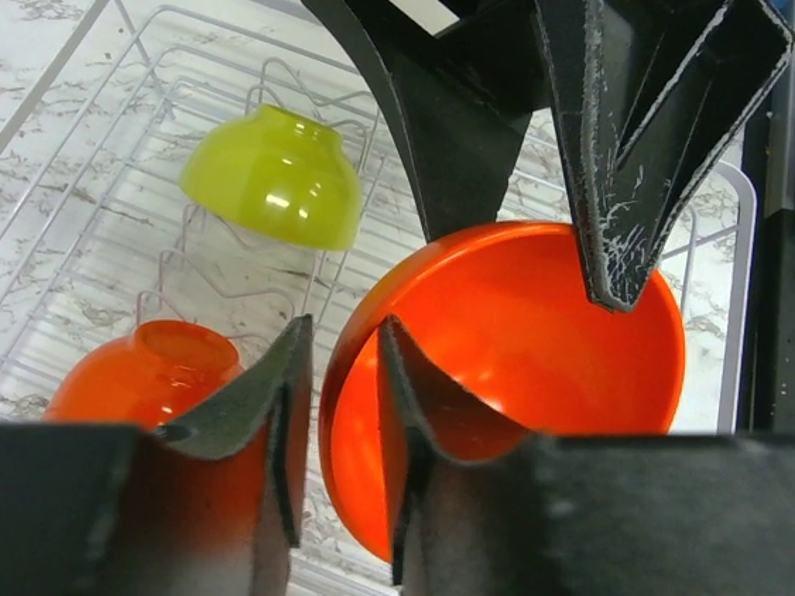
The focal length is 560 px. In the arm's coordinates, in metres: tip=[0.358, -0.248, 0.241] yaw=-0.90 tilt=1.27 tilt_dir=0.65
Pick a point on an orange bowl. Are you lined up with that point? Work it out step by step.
Orange bowl: pixel (489, 298)
Where the gripper would land if lowered vertically: (344, 328)
Error right in the picture ≈ 0.047 m
Error up in the picture ≈ 0.016 m
Picture right, in the arm's axes = (cos(yaw), sin(yaw)) = (cos(-0.90), sin(-0.90)) = (0.622, -0.783)
Picture up, in the arm's axes = (-sin(yaw), cos(yaw)) = (0.783, 0.622)
Move = error right · picture right + error up · picture up = 0.047 · (0.622, -0.783) + 0.016 · (0.783, 0.622) = (0.042, -0.027) m
New position = tip + move = (0.358, -0.248) + (0.042, -0.027) = (0.400, -0.275) m
Length of the move = √(0.042² + (-0.027)²) = 0.050 m
Lined up (within 0.02 m)? 0.050 ≥ 0.02, so no
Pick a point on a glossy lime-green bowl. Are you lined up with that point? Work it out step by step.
Glossy lime-green bowl: pixel (273, 171)
Where the gripper would land if lowered vertically: (344, 328)
Error right in the picture ≈ -0.034 m
Error up in the picture ≈ 0.118 m
Picture right, in the arm's axes = (cos(yaw), sin(yaw)) = (cos(-0.90), sin(-0.90)) = (0.622, -0.783)
Picture up, in the arm's axes = (-sin(yaw), cos(yaw)) = (0.783, 0.622)
Move = error right · picture right + error up · picture up = -0.034 · (0.622, -0.783) + 0.118 · (0.783, 0.622) = (0.071, 0.100) m
New position = tip + move = (0.358, -0.248) + (0.071, 0.100) = (0.429, -0.148) m
Length of the move = √(0.071² + 0.100²) = 0.123 m
Lined up (within 0.02 m)? 0.123 ≥ 0.02, so no
